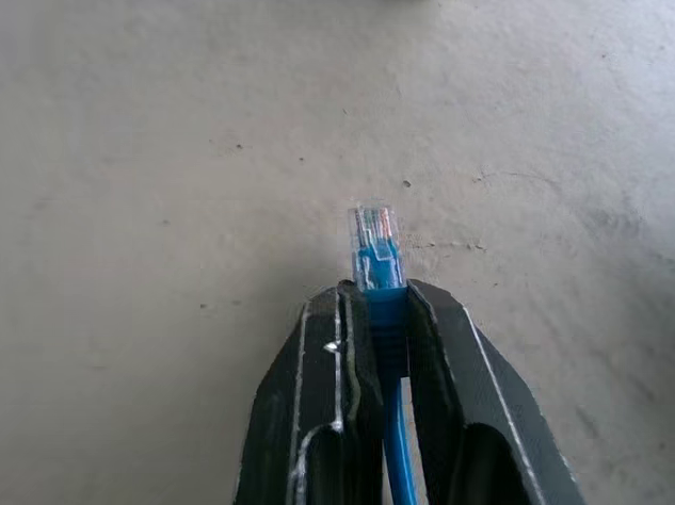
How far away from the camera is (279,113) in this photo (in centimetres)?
12.8

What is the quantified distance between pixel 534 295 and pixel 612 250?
32 mm

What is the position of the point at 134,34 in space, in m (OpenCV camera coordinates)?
(-0.064, -0.069, 0.133)

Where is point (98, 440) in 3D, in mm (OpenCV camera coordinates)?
(-50, 40, 88)

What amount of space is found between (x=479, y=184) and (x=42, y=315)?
0.123 metres

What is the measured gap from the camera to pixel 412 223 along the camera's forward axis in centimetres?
12.2

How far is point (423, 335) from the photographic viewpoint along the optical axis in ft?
0.249

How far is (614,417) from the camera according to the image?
106mm

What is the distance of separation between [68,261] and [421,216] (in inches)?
3.71

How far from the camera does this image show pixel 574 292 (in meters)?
0.120

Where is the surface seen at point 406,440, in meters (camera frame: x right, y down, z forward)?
(0.015, 0.041, 0.091)

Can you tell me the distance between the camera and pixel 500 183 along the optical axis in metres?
0.132

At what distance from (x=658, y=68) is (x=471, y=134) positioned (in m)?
0.085

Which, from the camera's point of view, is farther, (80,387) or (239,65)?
(239,65)

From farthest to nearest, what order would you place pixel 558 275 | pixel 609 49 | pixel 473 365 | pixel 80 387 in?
pixel 609 49
pixel 558 275
pixel 80 387
pixel 473 365

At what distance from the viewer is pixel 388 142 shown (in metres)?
0.131

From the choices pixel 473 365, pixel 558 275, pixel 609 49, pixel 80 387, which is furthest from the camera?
pixel 609 49

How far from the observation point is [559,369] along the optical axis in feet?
0.361

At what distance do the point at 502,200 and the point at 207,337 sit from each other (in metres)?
0.094

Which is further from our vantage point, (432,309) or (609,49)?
(609,49)

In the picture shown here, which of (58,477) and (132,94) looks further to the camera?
(132,94)

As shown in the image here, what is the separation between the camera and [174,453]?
3.47 inches

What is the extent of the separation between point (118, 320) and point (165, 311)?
0.42 inches
